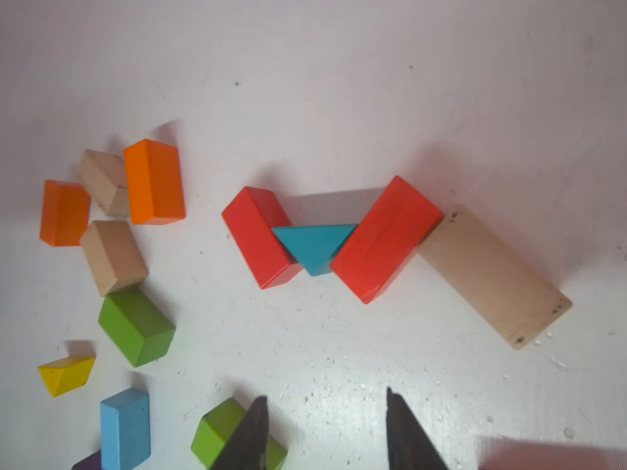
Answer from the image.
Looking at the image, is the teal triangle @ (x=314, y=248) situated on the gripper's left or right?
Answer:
left
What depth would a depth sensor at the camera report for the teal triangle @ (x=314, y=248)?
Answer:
7.1 inches
